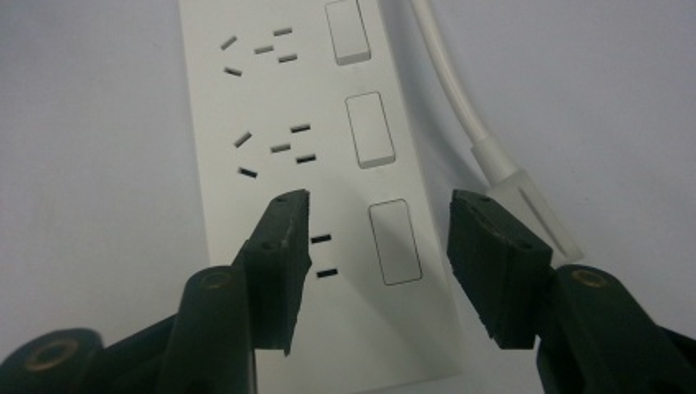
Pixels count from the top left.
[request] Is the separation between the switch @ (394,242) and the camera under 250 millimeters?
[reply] yes
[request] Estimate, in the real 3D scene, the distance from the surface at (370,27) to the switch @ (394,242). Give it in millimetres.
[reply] 88 millimeters
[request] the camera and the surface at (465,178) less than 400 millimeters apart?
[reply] yes
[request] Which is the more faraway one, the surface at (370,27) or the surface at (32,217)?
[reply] the surface at (32,217)
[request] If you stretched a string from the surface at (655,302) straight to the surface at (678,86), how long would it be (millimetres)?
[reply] 95 millimeters
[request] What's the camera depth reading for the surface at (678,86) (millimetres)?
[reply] 157 millimeters
